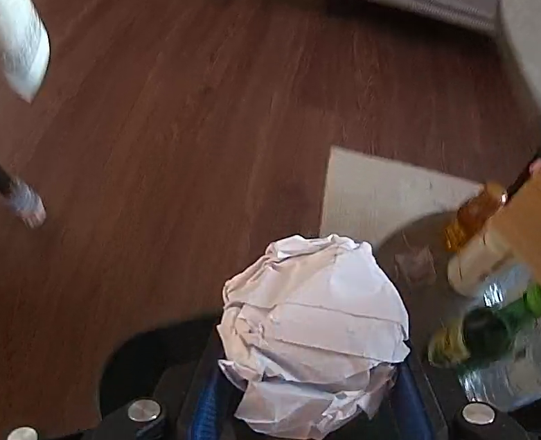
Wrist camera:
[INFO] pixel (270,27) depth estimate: 103.1 centimeters
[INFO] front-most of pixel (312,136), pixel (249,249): pixel (249,249)
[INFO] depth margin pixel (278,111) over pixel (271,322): 76.1 centimeters
